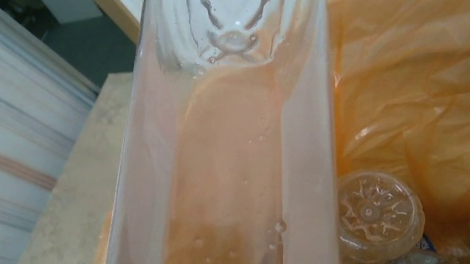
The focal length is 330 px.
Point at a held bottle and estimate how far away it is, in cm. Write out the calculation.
Pixel: (225, 217)
Opposite edges: (117, 183), (333, 183)
Size in the image = 333 - 117 = 216 px
Real size ~ 3.9 cm
Depth = focal length * real size / size in the image = 330 * 3.9 / 216 = 6.0 cm
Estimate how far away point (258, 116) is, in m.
0.065
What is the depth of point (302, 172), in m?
0.060
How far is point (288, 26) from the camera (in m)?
0.069
